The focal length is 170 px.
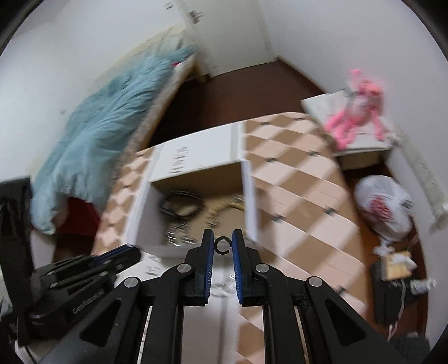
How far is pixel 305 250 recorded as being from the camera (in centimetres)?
20.8

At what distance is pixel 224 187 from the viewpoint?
29.7 cm

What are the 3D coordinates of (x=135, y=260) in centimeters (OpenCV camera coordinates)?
(-9.7, 8.5, 15.9)

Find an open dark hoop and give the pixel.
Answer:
[222, 246]

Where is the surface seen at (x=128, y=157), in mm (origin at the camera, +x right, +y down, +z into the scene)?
(-374, -102, 607)

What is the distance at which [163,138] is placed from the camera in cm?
146.4

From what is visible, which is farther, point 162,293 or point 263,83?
point 263,83

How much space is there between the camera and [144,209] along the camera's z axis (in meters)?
0.26

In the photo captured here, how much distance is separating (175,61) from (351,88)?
1.56 metres

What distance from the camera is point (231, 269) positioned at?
0.748 ft

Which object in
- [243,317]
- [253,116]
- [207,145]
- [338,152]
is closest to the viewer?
[243,317]

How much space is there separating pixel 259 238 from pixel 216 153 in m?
0.21

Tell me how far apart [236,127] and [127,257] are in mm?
370

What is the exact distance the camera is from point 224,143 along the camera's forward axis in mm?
397

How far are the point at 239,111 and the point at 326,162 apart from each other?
1180 millimetres

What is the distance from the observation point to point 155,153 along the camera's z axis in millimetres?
481

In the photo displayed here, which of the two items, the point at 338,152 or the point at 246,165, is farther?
the point at 338,152

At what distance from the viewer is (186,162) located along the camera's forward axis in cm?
40.4
